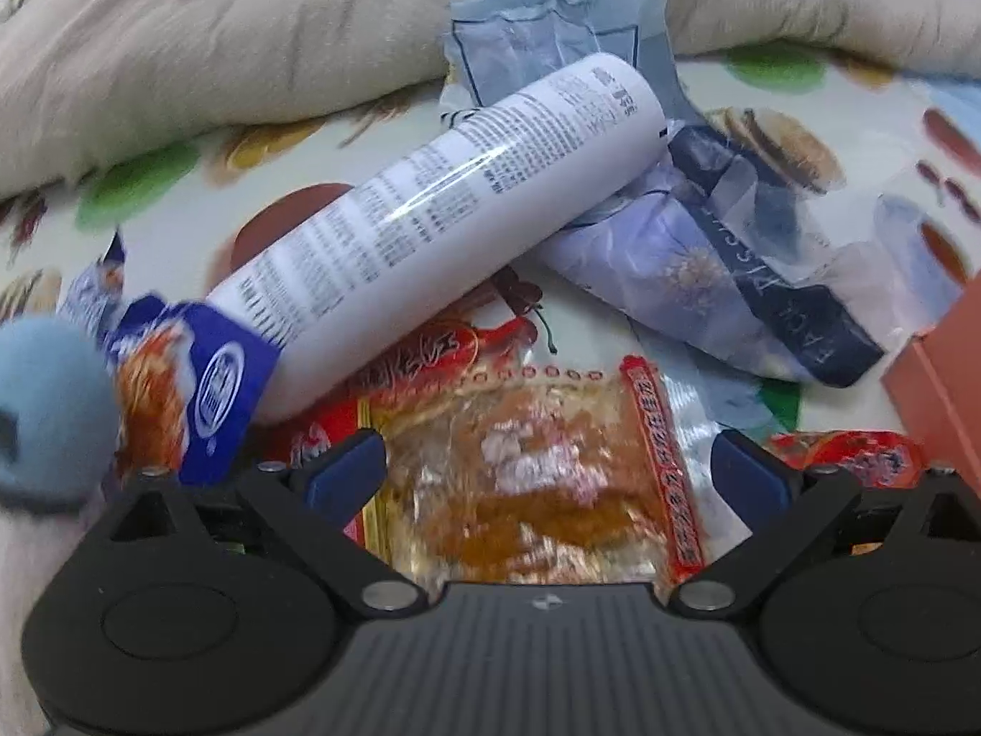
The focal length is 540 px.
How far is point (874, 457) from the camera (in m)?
0.179
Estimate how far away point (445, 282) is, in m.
0.190
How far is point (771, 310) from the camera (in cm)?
18.8
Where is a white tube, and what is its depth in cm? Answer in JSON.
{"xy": [376, 262], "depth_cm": 17.3}
